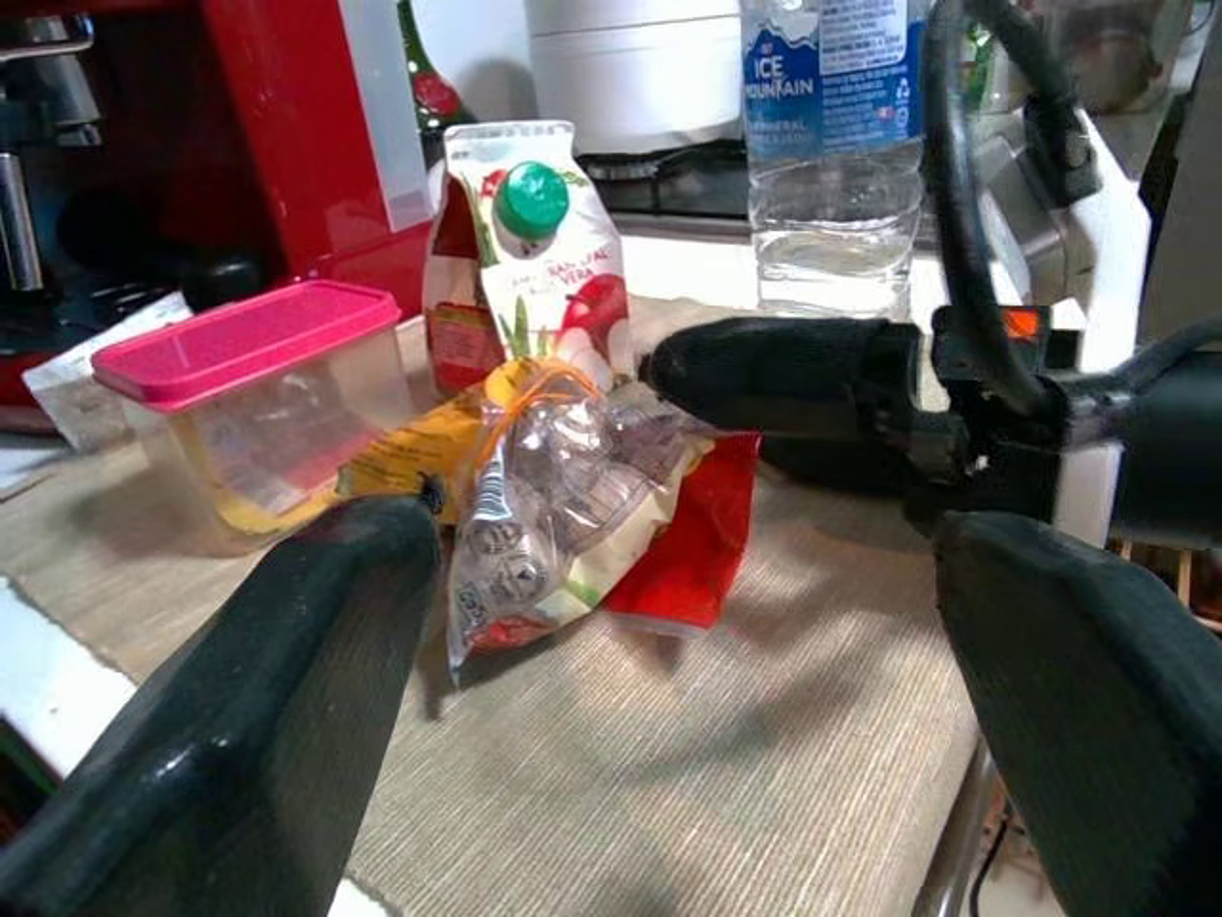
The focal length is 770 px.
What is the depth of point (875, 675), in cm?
18.6
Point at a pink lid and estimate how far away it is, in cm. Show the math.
Pixel: (218, 352)
Edges: (114, 389), (388, 293)
Apparent size = √((388 - 114)² + (389 - 293)²) = 290 px
True size ≈ 9.1 cm
Distance from the camera = focal length · true size / apparent size = 770 · 9.1 / 290 = 24.2 cm
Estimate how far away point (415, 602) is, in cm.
9.0
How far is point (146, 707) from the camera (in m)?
0.057
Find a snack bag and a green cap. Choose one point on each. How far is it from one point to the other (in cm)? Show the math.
Snack bag: pixel (524, 272), depth ≈ 29.7 cm
Green cap: pixel (531, 195), depth ≈ 29.3 cm
Difference across the image ≈ 2.8 cm
Depth difference = 29.7 - 29.3 = 0.4 cm
Straight-line distance = √(difference across the image² + depth difference²) = √(2.8² + 0.4²) = 2.8 cm
